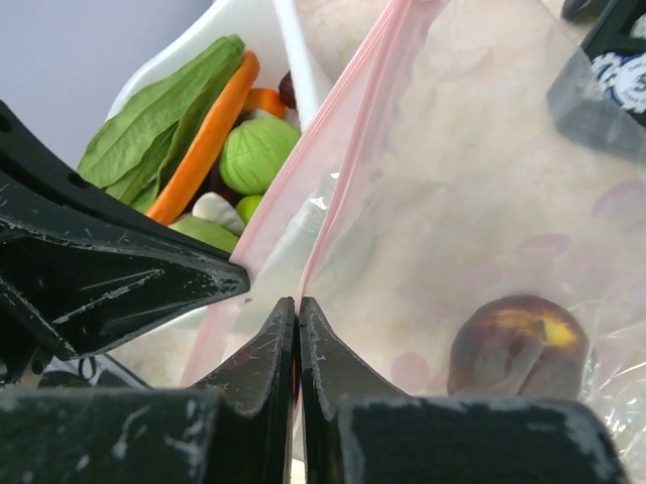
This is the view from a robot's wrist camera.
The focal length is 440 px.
farther from camera: the point at (x=246, y=160) or the point at (x=630, y=148)?
A) the point at (x=630, y=148)
B) the point at (x=246, y=160)
B

farther from camera: the point at (x=203, y=130) or the point at (x=110, y=244)?
A) the point at (x=203, y=130)
B) the point at (x=110, y=244)
A

farther from camera: the point at (x=28, y=224) or the point at (x=126, y=219)?
A) the point at (x=28, y=224)
B) the point at (x=126, y=219)
B

What's the camera's distance to the point at (x=7, y=360)?
A) 0.164 meters
B) 0.080 meters
A

Compute the norm of the vector from the point at (x=126, y=219) to the point at (x=203, y=130).
A) 0.447 meters
B) 0.309 meters
B

In three-dimensional space, how far apart are the point at (x=246, y=160) and the point at (x=630, y=148)?
A) 0.151 meters
B) 0.331 meters
B

